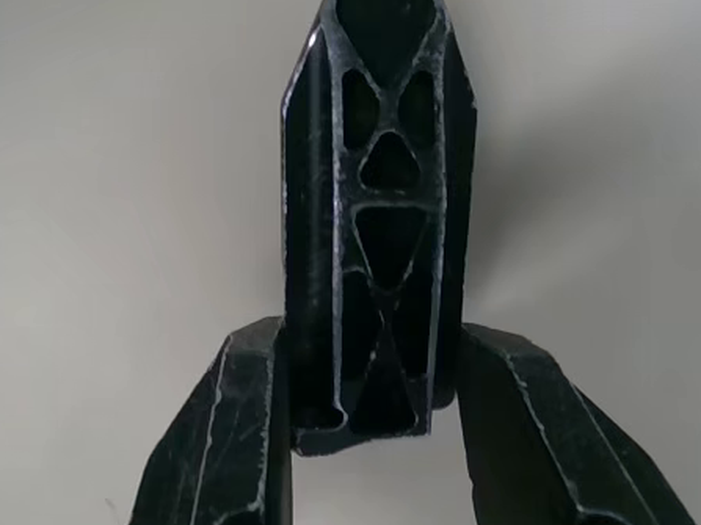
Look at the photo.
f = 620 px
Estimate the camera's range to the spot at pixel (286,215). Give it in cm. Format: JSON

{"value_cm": 7.9}

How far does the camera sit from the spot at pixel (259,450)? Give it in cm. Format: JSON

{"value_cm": 6.2}

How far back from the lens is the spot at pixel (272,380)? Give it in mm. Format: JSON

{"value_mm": 73}

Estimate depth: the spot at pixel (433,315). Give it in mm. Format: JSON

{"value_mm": 83}

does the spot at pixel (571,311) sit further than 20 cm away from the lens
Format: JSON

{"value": false}

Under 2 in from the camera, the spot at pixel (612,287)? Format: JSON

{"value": false}

